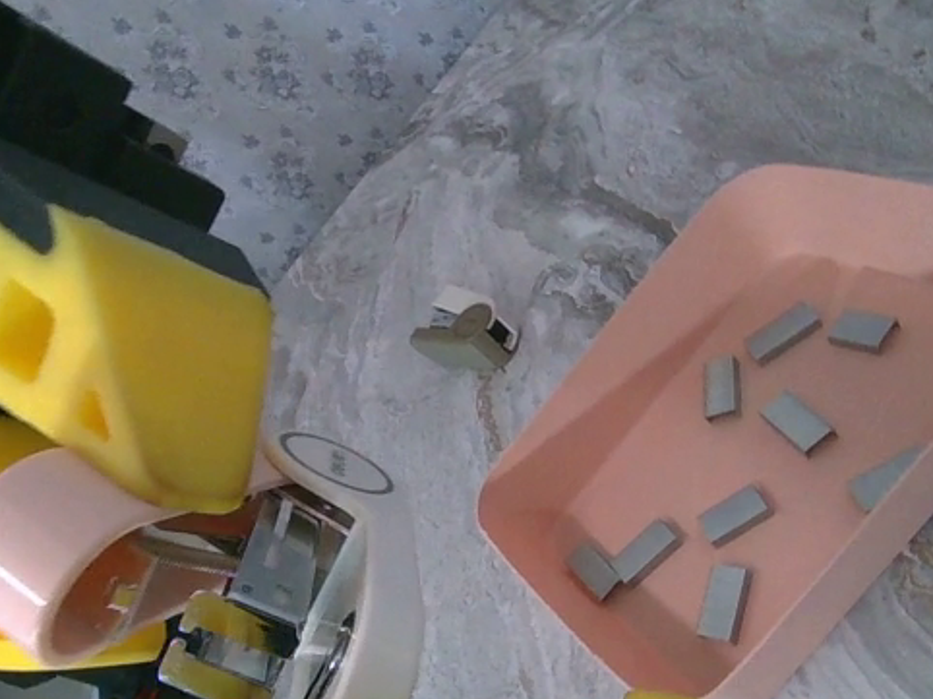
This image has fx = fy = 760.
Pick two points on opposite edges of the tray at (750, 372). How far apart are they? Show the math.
Actual size ≈ 13.4 cm
Endpoints: (645, 280), (923, 523)
Size in the image = √((923 − 645)² + (523 − 280)²) = 369 px
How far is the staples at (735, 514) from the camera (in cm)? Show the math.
Actual size ≈ 2.3 cm
Endpoints: (706, 533), (763, 497)
Size in the image = √((763 − 706)² + (533 − 497)²) = 67 px
Distance = focal length × actual size ÷ size in the image = 760 × 2.3 ÷ 67 = 26.1 cm
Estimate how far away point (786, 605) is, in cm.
24.6
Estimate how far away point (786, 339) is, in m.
0.288
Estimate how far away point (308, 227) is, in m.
0.725
